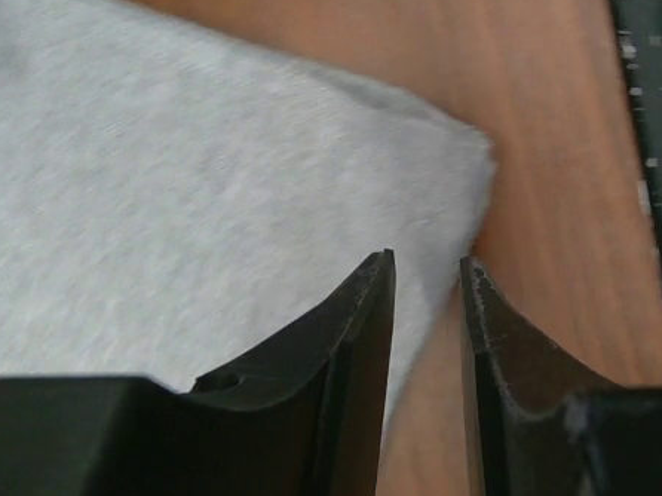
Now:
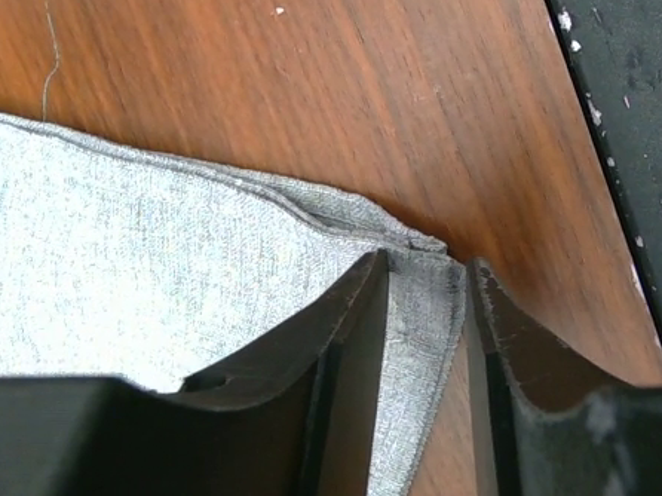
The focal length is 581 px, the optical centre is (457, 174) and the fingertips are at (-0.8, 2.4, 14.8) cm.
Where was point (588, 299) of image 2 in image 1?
[601, 209]
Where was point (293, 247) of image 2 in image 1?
[333, 129]
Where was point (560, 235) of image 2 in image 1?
[584, 151]
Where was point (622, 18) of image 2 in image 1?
out of view
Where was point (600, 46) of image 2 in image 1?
out of view
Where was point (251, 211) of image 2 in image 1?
[298, 93]
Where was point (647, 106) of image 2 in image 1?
out of view
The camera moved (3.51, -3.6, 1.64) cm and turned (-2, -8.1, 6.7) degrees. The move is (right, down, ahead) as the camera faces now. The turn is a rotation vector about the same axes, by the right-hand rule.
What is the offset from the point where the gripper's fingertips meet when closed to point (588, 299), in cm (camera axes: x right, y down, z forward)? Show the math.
In image 1: (601, 209)
Lens distortion: small
With the camera's turn undone = (601, 209) rotated by (2, 8.1, -6.7) degrees = (694, 167)
Disparity in y = 167 − 299 = -132 px
Pixels from centre = 167 − 174 = -7 px
Depth = (focal length × move down − pixels from centre × move ahead) ÷ disparity = (581 × (-3.6) − (-7) × 1.64) ÷ (-132) = (-2091.6 − (-11.48)) ÷ (-132) = -2080.12 ÷ (-132) = 15.8 cm
Right of the camera = (x − centre x) × depth ÷ focal length = (588 − 457) × 15.8 ÷ 581 = 3.6 cm
Down from the camera = (y − centre y) × depth ÷ focal length = (299 − 174) × 15.8 ÷ 581 = 3.4 cm
Offset = (right, down, depth) − fingertips = (3.6, 3.4, 15.8) − (-0.8, 2.4, 14.8) = (4.4, 1.0, 1.0) cm
Would the fingertips close on that exact spot? maybe
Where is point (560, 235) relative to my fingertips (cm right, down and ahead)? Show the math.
In image 1: (584, 151)
Lens distortion: small
With the camera's turn undone = (584, 151) rotated by (2, 8.1, -6.7) degrees = (669, 109)
Disparity in y = 109 − 235 = -126 px
Pixels from centre = 109 − 174 = -65 px
Depth = (focal length × move down − pixels from centre × move ahead) ÷ disparity = (581 × (-3.6) − (-65) × 1.64) ÷ (-126) = (-2091.6 − (-106.6)) ÷ (-126) = -1985 ÷ (-126) = 15.8 cm
Right of the camera = (x − centre x) × depth ÷ focal length = (560 − 457) × 15.8 ÷ 581 = 2.8 cm
Down from the camera = (y − centre y) × depth ÷ focal length = (235 − 174) × 15.8 ÷ 581 = 1.7 cm
Offset = (right, down, depth) − fingertips = (2.8, 1.7, 15.8) − (-0.8, 2.4, 14.8) = (3.6, -0.7, 1.0) cm
Would the fingertips close on that exact spot? maybe
